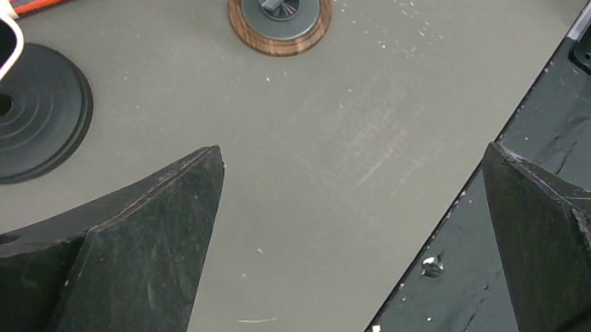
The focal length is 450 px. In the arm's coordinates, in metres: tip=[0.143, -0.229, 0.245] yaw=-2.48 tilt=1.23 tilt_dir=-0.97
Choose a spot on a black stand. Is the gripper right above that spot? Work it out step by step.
Black stand: pixel (32, 122)
Going straight down, the gripper lands at: (306, 221)
Error right in the picture ≈ -0.210 m
Error up in the picture ≈ 0.066 m
Picture right, in the arm's axes = (cos(yaw), sin(yaw)) = (cos(-2.48), sin(-2.48)) = (-0.789, -0.614)
Picture up, in the arm's axes = (-sin(yaw), cos(yaw)) = (0.614, -0.789)
Move = error right · picture right + error up · picture up = -0.210 · (-0.789, -0.614) + 0.066 · (0.614, -0.789) = (0.206, 0.077) m
Target = tip + move = (0.143, -0.229) + (0.206, 0.077) = (0.349, -0.152) m
Distance to move = √(0.206² + 0.077²) = 0.220 m
Lined up (within 0.02 m)? 0.220 ≥ 0.02, so no
